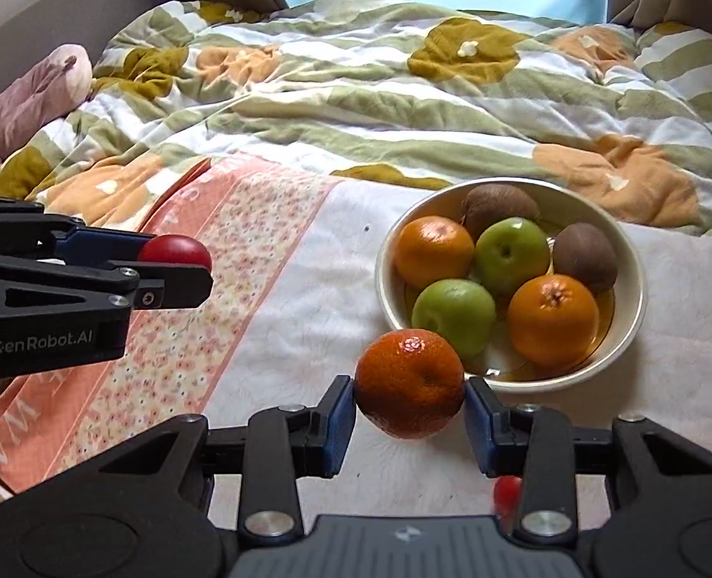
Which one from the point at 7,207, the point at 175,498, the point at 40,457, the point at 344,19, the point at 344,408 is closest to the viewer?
the point at 175,498

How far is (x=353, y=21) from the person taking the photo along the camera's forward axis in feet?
3.78

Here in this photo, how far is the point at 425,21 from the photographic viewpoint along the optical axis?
1029mm

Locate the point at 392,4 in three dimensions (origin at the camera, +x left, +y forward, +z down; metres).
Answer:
(-0.082, 1.096, -0.761)

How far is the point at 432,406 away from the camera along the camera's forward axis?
0.429ft

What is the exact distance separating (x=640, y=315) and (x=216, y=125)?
951mm

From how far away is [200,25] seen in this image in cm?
126.0

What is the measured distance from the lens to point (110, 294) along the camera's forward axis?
13.3cm

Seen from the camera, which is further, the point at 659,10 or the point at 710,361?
the point at 659,10

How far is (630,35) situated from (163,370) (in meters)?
1.30

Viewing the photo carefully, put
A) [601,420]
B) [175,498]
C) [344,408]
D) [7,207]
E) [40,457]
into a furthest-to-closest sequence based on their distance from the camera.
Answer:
[40,457] > [601,420] > [7,207] > [344,408] > [175,498]

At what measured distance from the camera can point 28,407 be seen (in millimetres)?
321

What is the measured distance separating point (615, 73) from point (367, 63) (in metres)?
0.57

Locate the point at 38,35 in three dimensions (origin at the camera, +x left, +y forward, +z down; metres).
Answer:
(0.948, 0.982, -0.715)

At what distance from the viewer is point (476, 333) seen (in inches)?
11.41

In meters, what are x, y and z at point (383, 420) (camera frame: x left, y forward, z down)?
(-0.008, 0.137, 0.039)

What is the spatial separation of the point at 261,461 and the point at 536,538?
0.159ft

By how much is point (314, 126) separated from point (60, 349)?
2.801ft

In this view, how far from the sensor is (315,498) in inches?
11.05

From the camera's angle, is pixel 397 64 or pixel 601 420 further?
pixel 397 64

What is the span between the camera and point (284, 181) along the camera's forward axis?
493 mm

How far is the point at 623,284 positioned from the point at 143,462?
1.106 ft

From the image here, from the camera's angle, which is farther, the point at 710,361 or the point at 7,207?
the point at 710,361
